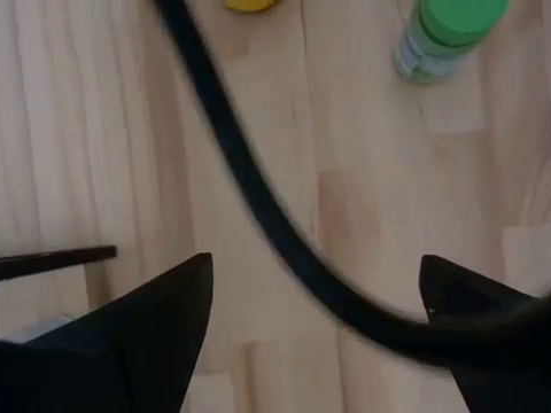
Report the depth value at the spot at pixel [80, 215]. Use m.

0.334

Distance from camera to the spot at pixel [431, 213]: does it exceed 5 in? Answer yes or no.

yes

